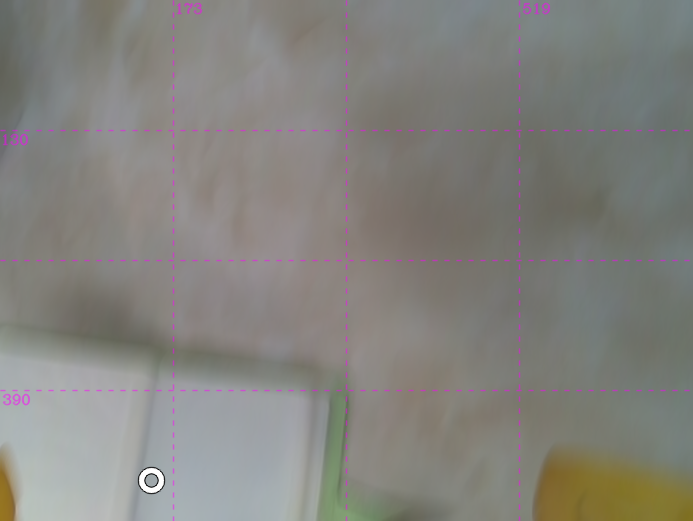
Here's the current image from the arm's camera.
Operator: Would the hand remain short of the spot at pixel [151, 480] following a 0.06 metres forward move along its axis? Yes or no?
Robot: Yes
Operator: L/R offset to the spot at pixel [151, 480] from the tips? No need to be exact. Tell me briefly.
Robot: Just about 0.05 metres to the left.
